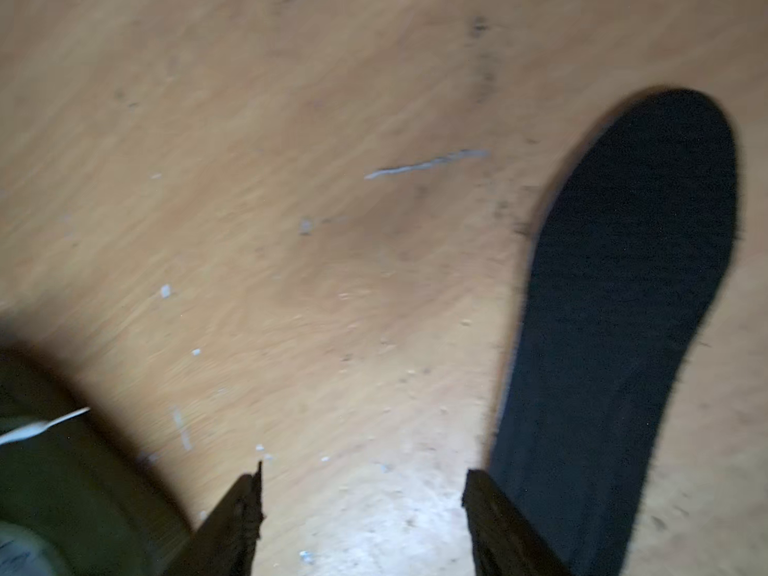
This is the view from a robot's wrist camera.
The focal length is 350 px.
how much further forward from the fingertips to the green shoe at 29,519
About 5.7 cm.
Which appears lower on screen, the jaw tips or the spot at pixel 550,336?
The jaw tips.
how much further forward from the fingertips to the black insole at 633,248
About 9.4 cm.
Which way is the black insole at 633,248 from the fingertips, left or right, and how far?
Right: 13.2 cm.
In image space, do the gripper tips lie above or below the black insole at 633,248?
Below.
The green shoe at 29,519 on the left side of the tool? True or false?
True.
